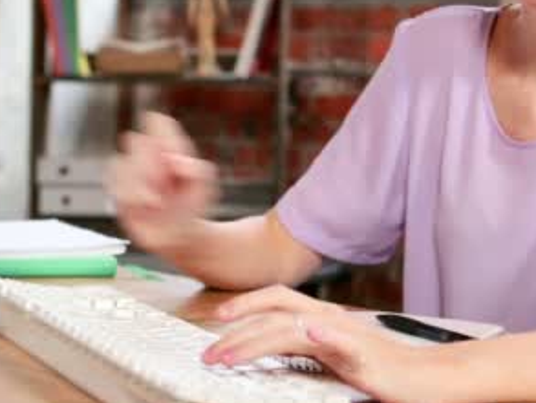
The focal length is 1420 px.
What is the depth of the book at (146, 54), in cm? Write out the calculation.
Edge pixels: (93, 55), (187, 55)
Real size across the line of sight ≈ 25.4 cm
Size in the image = 187 - 93 = 94 px
Distance from the camera = focal length × real size / size in the image = 1420 × 25.4 / 94 = 383.7 cm
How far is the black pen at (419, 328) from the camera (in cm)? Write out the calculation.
Edge pixels: (376, 315), (463, 341)
Real size across the line of sight ≈ 7.0 cm
Size in the image = √((463 - 376)² + (341 - 315)²) = 91 px
Distance from the camera = focal length × real size / size in the image = 1420 × 7.0 / 91 = 109.2 cm
